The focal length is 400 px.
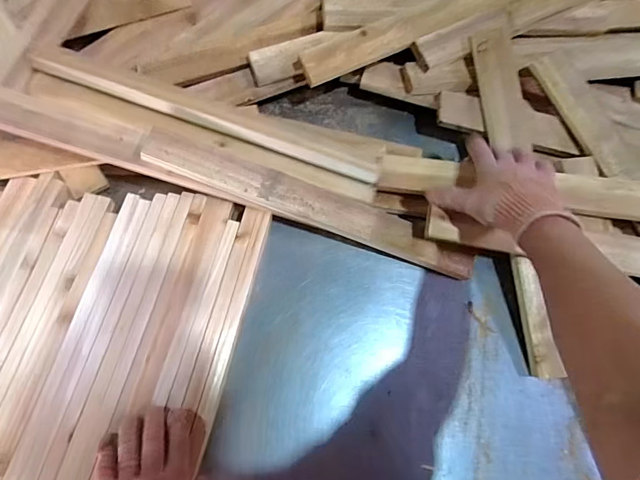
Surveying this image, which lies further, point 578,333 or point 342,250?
point 342,250

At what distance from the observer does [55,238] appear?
20.35 inches

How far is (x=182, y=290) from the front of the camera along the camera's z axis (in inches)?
20.18

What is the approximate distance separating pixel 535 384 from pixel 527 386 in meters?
0.011

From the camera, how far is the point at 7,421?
0.444 m

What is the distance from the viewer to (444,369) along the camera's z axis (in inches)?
22.60

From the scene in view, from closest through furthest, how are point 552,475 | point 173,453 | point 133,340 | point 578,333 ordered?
point 578,333, point 173,453, point 133,340, point 552,475

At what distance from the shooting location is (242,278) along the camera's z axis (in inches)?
20.92

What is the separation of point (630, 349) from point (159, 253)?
0.494m

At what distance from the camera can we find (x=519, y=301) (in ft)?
1.971

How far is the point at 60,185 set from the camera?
54.4cm

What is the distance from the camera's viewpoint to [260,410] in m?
0.527

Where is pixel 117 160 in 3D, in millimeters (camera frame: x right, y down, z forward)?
(-265, -104, 500)

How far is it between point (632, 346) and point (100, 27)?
79.4 cm

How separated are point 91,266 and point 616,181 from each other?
724 mm

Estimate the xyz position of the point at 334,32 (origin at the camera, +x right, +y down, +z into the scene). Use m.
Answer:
(0.020, -0.320, 0.610)

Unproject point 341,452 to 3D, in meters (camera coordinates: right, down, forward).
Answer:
(0.025, 0.276, 0.528)

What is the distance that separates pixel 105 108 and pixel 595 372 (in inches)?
23.85

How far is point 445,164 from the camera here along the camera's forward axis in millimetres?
591

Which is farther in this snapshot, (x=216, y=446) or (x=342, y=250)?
(x=342, y=250)

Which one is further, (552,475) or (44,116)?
(552,475)

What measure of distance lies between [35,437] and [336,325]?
38.9cm

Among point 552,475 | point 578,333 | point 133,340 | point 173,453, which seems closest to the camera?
point 578,333
